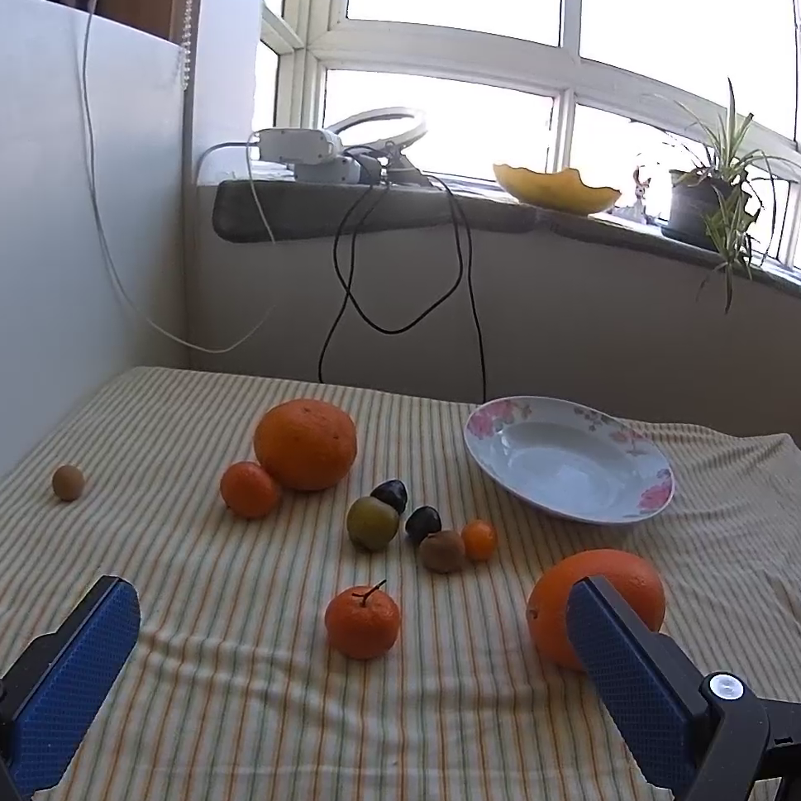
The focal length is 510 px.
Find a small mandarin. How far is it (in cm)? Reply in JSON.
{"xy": [249, 488], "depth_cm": 31.7}
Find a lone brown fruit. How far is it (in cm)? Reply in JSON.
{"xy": [69, 483], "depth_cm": 31.8}
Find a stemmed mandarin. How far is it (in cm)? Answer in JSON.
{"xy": [362, 621], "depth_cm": 22.4}
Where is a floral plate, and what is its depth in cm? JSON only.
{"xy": [654, 491], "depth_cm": 33.3}
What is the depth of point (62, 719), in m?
0.067
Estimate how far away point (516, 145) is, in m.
1.159
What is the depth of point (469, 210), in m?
0.570
